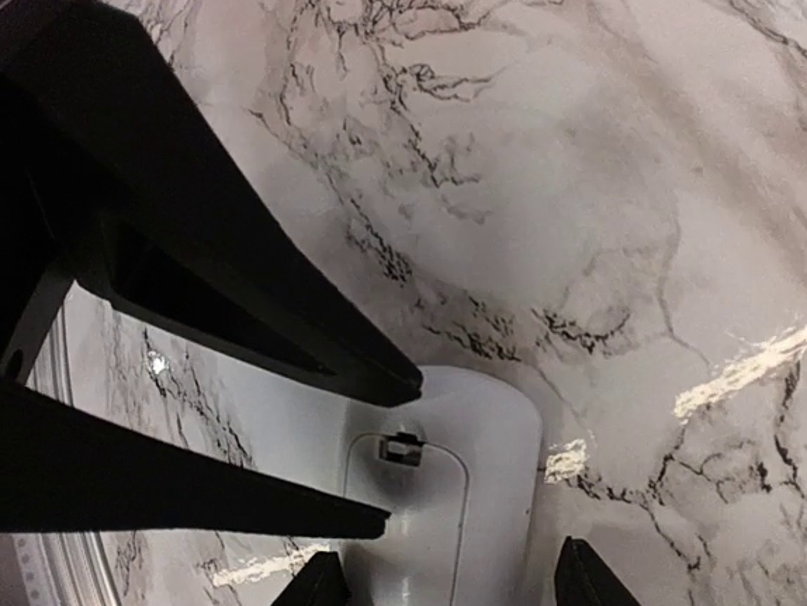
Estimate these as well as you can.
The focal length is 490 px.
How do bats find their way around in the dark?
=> Many bats make high-pitched sounds and listen for the echoes.
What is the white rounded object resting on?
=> The white rounded object is on a pale, shiny surface.
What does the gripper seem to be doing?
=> It seems to be reaching for a smooth white object with rounded corners.
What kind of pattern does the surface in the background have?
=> Marble-like dark veins
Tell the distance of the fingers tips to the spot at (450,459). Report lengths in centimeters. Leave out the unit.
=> 2.6
